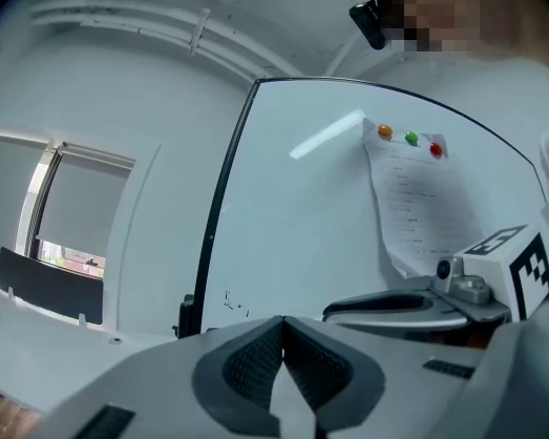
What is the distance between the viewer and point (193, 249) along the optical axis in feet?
2.86

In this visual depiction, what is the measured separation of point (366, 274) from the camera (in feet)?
0.62

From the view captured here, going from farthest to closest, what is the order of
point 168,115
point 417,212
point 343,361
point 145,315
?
point 168,115 > point 145,315 > point 417,212 > point 343,361

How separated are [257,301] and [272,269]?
5.2 cm

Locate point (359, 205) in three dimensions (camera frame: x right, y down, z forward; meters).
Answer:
(0.128, -0.024, 0.223)

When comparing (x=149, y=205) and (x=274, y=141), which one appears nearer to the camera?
(x=274, y=141)

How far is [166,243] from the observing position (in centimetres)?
79.8

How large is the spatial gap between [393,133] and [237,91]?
5.240 ft

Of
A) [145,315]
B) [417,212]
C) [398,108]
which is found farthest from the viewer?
[145,315]

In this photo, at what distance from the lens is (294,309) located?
0.635ft

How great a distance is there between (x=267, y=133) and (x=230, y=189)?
136 millimetres

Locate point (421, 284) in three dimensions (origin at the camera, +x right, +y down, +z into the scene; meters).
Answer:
(0.217, 0.090, 0.168)

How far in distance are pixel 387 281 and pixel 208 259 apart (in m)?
0.27

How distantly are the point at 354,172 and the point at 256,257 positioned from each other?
0.21 metres

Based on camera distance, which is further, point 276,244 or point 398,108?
point 398,108

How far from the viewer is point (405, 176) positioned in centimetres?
21.8

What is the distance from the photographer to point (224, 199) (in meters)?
0.27

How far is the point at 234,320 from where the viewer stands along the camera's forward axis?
0.20 m

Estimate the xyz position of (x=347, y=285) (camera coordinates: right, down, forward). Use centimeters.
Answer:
(10.0, 8.8, 19.1)

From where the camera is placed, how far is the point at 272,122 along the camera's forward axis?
1.015ft

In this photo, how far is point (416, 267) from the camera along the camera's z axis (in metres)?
0.15

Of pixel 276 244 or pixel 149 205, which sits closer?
pixel 276 244

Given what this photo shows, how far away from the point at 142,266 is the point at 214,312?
2.652 feet
